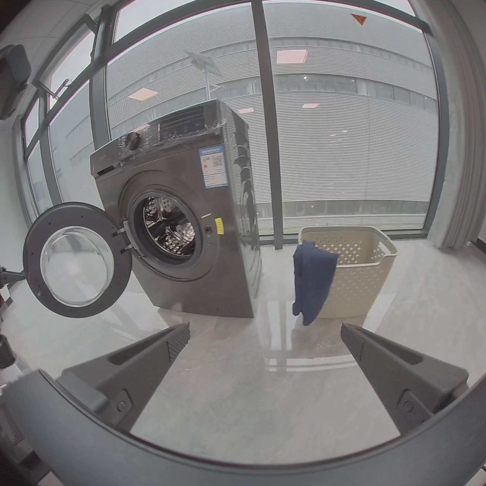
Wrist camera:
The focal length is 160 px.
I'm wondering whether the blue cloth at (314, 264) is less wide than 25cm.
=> Yes.
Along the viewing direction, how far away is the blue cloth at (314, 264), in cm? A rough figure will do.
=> 50cm.
